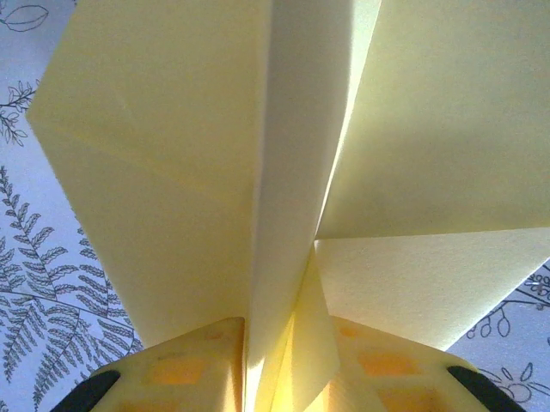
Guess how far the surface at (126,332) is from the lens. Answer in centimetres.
12.0
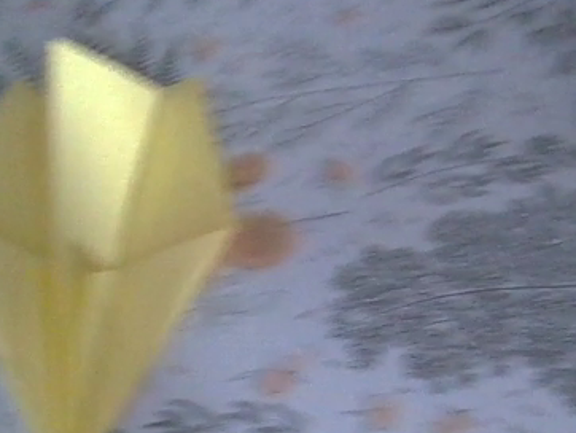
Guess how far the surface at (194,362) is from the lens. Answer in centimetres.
27.2
